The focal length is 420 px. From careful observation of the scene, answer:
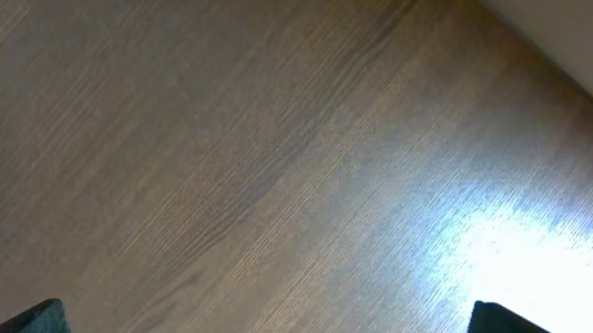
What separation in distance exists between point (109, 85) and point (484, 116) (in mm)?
359

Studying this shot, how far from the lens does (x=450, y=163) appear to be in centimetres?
41.4

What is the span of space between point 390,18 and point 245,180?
0.688ft

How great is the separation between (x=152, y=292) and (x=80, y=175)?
4.97 inches

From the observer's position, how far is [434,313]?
41.0cm

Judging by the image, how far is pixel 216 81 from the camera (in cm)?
38.7

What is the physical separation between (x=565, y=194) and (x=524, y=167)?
51 mm

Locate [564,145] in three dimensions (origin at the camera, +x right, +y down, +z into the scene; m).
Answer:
(0.266, -0.021, 0.429)

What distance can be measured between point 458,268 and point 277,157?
0.207 m

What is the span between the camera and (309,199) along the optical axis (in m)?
0.396

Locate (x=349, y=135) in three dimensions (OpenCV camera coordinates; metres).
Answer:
(0.050, -0.029, 0.402)

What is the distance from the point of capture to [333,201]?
399 mm

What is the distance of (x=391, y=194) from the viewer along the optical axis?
0.406 m

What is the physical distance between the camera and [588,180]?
1.417ft

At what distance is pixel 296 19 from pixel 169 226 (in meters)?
0.228

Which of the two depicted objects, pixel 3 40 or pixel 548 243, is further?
pixel 548 243

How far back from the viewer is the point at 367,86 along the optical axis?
0.405m

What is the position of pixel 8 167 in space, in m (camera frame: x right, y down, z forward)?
(-0.261, 0.001, 0.362)

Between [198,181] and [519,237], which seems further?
[519,237]

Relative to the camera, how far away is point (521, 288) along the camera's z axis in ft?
1.383
